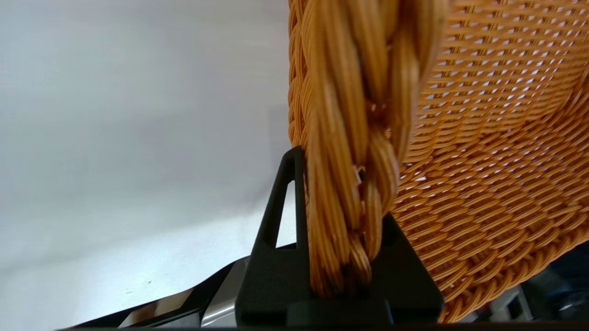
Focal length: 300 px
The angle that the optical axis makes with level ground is 45°.
